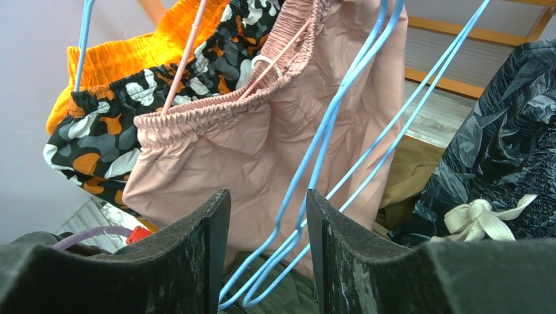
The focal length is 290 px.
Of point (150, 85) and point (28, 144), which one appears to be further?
point (28, 144)

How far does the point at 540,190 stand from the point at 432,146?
1.262 feet

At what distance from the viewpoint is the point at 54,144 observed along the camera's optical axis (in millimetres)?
282

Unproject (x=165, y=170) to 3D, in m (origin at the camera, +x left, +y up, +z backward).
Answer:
(0.104, -0.011, -0.259)

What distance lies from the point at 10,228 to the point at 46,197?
89 millimetres

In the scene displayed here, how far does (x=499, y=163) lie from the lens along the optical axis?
0.878ft

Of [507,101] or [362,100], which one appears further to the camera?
[362,100]

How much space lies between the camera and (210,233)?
10.3cm

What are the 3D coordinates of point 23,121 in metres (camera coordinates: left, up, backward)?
(0.488, 0.071, -0.533)

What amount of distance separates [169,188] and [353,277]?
26.6cm

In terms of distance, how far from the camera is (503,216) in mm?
200

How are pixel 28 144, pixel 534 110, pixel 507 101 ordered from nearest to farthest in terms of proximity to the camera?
pixel 534 110
pixel 507 101
pixel 28 144

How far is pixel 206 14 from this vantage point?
317mm

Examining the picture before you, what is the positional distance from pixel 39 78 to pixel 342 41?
0.549 metres

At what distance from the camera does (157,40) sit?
0.330 meters

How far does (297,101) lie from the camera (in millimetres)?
341

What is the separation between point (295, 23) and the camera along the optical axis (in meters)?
0.315
